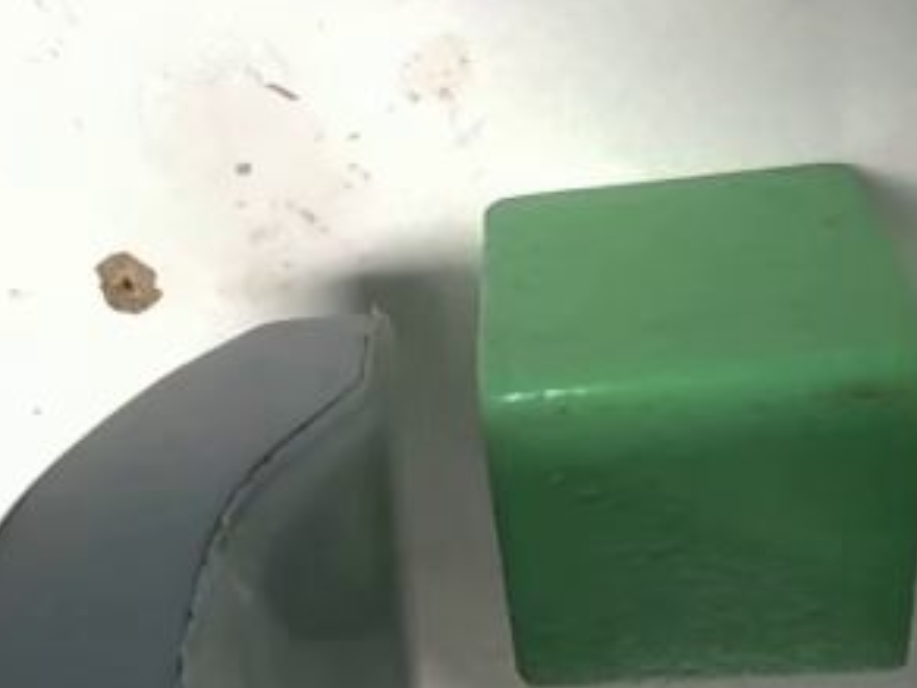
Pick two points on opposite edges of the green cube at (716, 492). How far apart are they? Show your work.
Physical size ≈ 5.4 cm
Edge pixels: (697, 180), (727, 672)
Size in the image = √((727 - 697)² + (672 - 180)²) = 493 px
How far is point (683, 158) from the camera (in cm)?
13.7
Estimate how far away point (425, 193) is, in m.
0.143
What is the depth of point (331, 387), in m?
0.105
